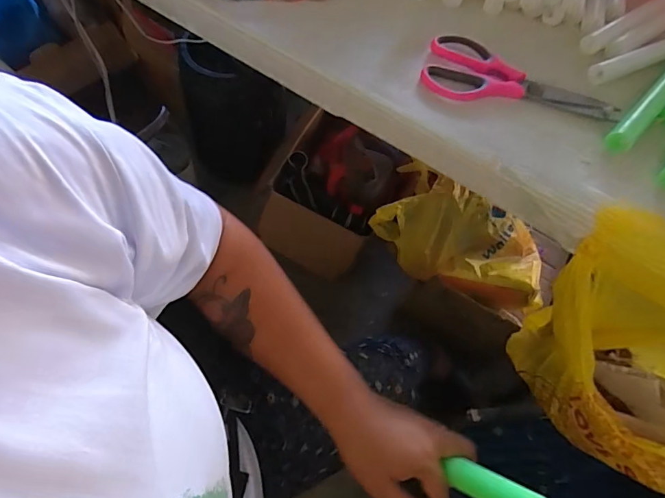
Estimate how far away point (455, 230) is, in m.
0.76
